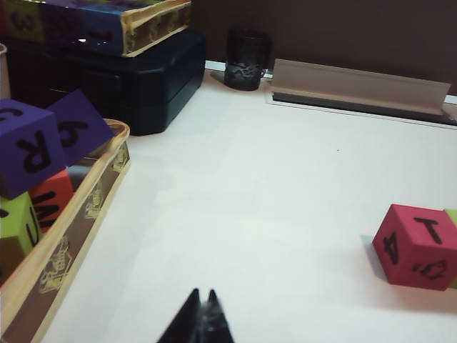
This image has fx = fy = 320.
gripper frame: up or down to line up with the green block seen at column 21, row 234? Down
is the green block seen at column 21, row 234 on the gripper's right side No
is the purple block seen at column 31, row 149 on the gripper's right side No
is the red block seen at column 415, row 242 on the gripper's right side Yes
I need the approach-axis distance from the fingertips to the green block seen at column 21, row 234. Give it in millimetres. 102 mm
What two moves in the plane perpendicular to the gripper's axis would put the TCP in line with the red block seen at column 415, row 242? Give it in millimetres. Right: 150 mm, down: 94 mm
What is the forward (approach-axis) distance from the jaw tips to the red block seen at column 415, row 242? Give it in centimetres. 13.5 cm
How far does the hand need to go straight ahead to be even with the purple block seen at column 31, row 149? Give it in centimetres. 14.8 cm
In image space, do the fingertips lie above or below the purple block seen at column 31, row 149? Below
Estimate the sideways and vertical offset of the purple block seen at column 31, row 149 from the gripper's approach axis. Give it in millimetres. Left: 139 mm, down: 21 mm
